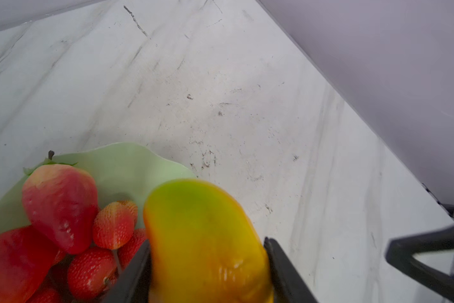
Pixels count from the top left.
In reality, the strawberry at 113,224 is 3.4 cm wide.
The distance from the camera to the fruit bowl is 24.4 cm.
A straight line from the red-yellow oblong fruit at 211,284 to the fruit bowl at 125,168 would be 20.3 cm long.
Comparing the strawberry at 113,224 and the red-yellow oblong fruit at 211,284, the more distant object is the strawberry.
